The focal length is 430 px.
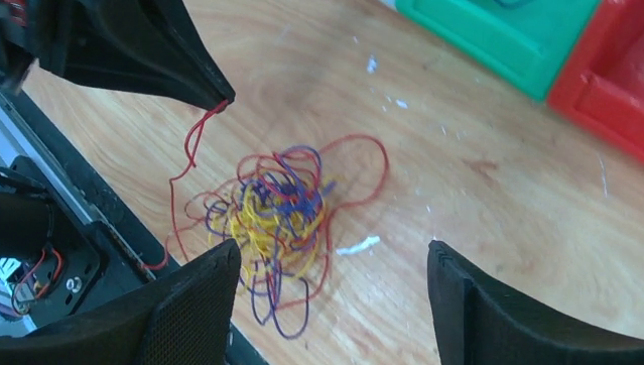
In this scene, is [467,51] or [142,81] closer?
[142,81]

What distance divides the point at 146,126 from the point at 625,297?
41.4cm

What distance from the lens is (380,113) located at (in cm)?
31.9

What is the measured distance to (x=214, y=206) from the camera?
1.226 feet

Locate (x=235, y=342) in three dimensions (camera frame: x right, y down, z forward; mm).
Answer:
(-71, 131, 357)

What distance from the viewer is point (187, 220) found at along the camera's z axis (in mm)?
384

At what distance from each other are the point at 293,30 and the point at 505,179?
0.217 m

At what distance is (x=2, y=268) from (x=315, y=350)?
15.21 inches

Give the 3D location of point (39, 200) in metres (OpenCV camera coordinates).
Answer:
(-0.280, 0.018, 0.448)

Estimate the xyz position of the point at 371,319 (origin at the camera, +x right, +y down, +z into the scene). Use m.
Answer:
(0.034, 0.093, 0.290)

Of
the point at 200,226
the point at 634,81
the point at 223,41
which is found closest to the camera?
the point at 634,81

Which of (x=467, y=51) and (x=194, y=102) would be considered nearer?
(x=194, y=102)

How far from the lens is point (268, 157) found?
1.164ft

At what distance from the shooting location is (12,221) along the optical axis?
16.18 inches

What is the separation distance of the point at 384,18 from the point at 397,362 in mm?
250

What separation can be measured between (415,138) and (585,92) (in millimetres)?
112

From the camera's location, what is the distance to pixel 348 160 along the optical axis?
1.061 ft

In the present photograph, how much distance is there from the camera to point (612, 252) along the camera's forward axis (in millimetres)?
233

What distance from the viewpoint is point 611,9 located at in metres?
0.190

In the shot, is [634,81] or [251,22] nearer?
[634,81]

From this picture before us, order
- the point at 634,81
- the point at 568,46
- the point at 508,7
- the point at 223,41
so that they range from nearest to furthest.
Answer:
the point at 568,46 → the point at 634,81 → the point at 508,7 → the point at 223,41

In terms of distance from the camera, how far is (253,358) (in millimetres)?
342

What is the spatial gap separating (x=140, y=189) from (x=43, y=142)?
0.183 meters
